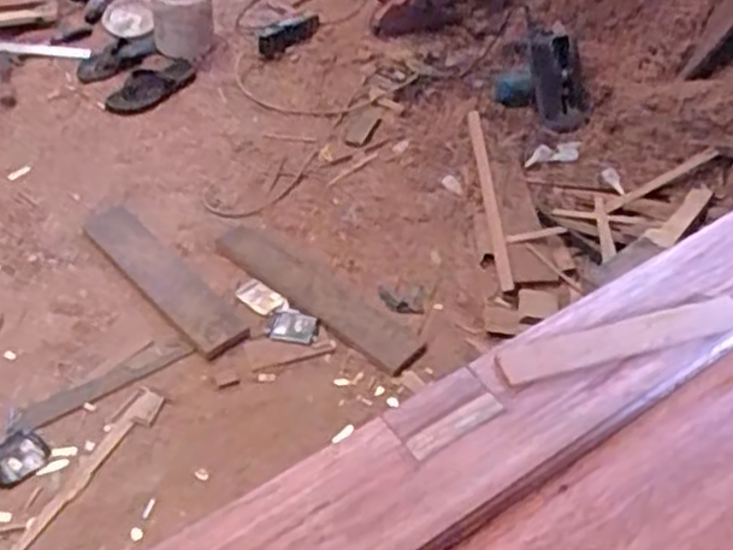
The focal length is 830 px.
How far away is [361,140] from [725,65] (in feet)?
3.273

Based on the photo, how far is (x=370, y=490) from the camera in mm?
592

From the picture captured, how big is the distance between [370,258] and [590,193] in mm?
621

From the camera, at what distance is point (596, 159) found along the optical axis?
7.405ft

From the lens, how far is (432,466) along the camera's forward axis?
609 millimetres

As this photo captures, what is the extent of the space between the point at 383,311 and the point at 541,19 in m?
1.145

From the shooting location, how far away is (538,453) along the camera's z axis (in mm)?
627

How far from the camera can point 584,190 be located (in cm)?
216.8

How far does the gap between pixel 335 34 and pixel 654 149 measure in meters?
1.133

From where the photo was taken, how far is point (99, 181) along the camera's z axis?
2195 millimetres

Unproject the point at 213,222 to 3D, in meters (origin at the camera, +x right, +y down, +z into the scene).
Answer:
(-0.371, -0.128, 2.030)

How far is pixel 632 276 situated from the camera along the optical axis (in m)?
0.765

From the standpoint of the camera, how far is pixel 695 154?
82.88 inches

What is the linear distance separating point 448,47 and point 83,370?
156.4 centimetres

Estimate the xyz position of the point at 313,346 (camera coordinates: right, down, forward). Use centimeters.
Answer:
(-11.5, 15.5, 180.4)

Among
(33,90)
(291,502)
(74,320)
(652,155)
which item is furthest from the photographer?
(33,90)

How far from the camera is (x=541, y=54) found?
242.3 centimetres

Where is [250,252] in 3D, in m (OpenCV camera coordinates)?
(-0.277, -0.055, 1.999)

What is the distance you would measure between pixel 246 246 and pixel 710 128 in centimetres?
126.2

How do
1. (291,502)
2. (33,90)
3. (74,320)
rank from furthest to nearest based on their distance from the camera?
(33,90) > (74,320) > (291,502)

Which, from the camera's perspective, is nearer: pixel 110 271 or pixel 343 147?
pixel 110 271

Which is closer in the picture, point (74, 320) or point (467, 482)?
point (467, 482)
